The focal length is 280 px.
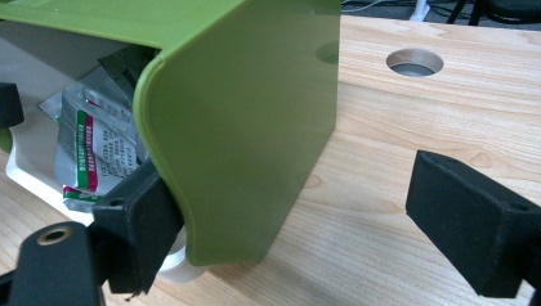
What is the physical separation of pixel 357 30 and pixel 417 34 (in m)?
0.06

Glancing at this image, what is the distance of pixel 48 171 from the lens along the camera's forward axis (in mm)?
154

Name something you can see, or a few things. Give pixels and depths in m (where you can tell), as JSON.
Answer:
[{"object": "sachets", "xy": [88, 153]}, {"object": "desktop", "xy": [414, 61], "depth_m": 0.288}]

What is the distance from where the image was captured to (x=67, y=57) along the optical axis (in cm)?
15.8

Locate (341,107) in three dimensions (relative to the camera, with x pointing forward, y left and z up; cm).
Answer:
(23.7, -6.0, 3.9)

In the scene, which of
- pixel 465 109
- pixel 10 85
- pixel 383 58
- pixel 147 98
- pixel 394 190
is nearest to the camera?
pixel 147 98

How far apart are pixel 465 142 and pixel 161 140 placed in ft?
0.68

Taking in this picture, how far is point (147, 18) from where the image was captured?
81mm

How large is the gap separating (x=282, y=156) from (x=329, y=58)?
6.6 centimetres

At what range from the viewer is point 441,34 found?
294mm

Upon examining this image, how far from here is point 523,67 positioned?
239 millimetres

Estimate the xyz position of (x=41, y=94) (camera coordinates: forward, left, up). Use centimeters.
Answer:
(15.2, 12.6, 3.2)

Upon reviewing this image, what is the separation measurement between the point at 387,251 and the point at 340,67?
0.611 feet

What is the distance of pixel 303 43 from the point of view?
12.4 centimetres

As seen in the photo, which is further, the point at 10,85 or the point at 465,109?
the point at 465,109

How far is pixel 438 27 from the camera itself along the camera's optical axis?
0.992ft

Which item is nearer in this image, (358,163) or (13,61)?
(13,61)

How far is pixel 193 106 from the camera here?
0.07 meters
